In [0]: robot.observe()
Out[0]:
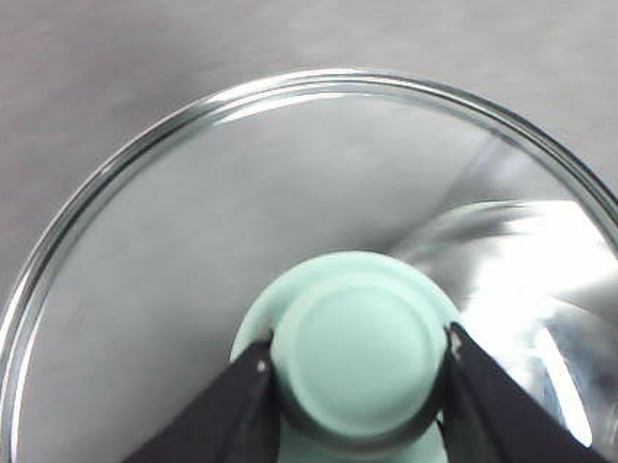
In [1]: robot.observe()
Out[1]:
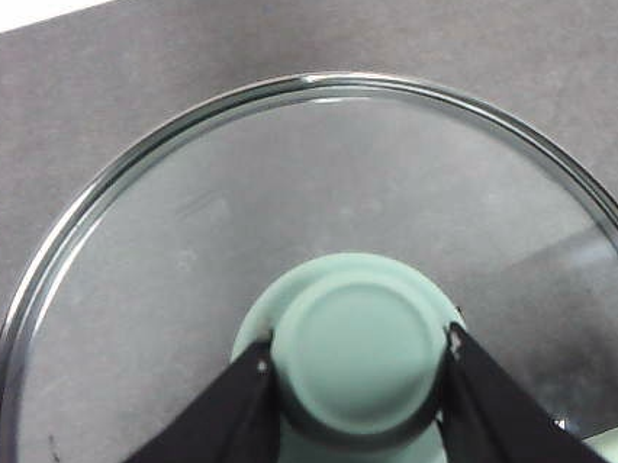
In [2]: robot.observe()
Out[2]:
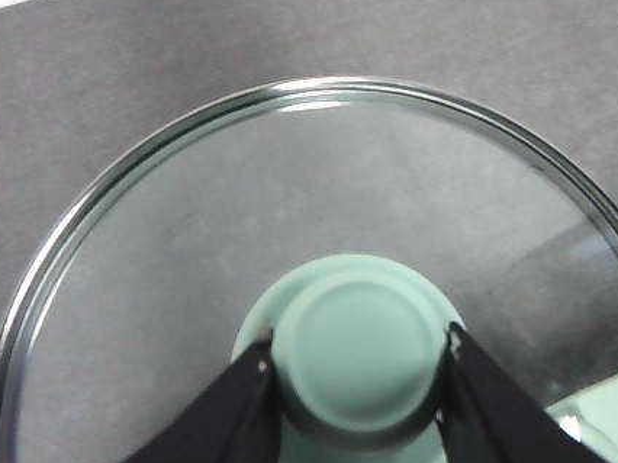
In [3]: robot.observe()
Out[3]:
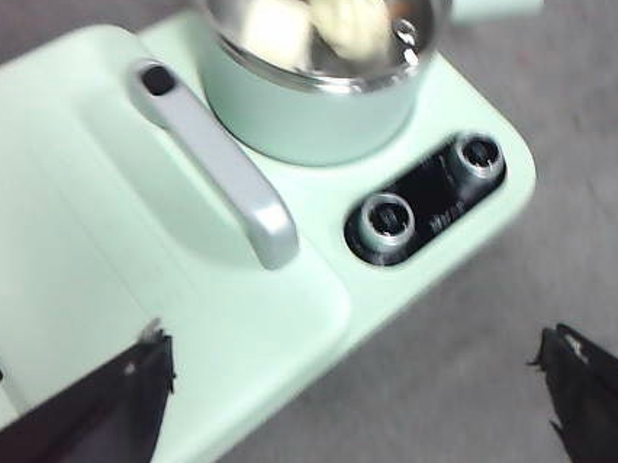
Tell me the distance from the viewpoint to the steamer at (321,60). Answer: 16 in
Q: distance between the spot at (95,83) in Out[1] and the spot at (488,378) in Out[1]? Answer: 16 in
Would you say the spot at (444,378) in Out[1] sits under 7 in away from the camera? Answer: yes
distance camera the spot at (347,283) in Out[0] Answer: 4 in
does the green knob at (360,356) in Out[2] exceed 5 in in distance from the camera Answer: no
